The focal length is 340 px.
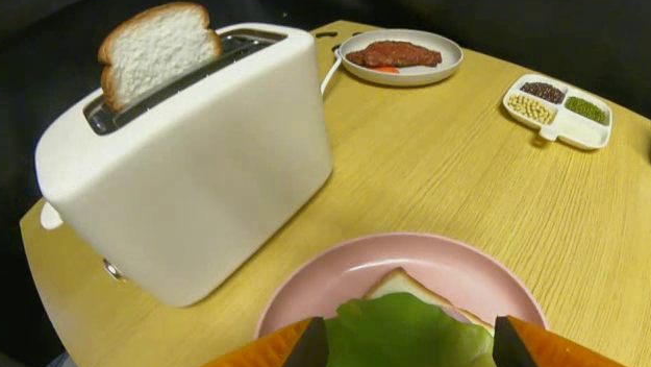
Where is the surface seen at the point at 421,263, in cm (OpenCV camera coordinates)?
(7.1, 7.0, 24.7)

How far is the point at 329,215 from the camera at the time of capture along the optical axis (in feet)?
1.060

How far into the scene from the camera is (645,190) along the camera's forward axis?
0.273 metres

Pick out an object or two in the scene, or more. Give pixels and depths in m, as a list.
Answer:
- reddish patty (400,58): 0.495 m
- wooden table (626,242): 0.236 m
- pink plate (408,259): 0.250 m
- white toaster (190,164): 0.197 m

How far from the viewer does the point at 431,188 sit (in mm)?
328

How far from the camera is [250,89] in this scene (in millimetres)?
203

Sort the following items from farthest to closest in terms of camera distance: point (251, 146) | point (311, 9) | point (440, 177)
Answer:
point (311, 9)
point (440, 177)
point (251, 146)

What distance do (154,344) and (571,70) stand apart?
764 millimetres

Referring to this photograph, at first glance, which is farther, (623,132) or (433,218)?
(623,132)

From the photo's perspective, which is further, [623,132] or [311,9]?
[311,9]

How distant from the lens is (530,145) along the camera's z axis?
35.4 cm

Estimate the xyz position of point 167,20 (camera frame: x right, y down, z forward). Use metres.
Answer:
(-0.122, -0.129, 0.198)

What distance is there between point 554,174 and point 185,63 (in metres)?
0.377

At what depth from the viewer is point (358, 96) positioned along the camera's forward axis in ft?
1.525

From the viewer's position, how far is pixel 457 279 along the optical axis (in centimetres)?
23.2

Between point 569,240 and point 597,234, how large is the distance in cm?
3.8

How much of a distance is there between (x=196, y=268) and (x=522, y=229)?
0.937ft

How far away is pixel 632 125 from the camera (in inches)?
14.10
